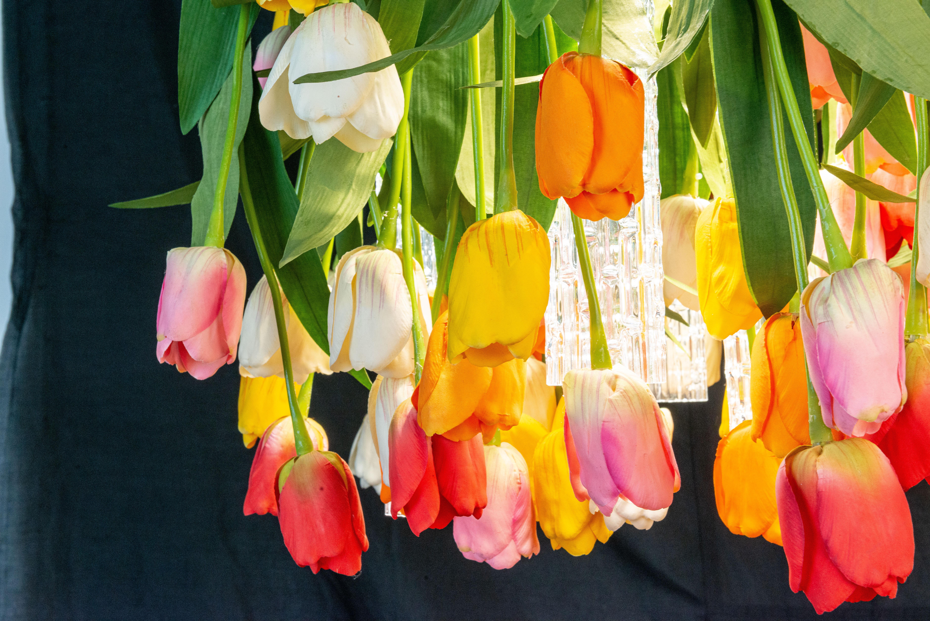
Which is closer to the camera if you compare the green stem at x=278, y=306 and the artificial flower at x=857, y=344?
the artificial flower

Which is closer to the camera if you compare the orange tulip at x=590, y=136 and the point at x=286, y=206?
the orange tulip at x=590, y=136

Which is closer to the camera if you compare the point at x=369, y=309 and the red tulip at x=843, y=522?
the red tulip at x=843, y=522

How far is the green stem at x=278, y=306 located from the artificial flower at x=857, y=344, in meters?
0.244 meters

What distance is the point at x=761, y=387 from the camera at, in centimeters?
40.9 centimeters

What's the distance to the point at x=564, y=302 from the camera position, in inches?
20.2 inches

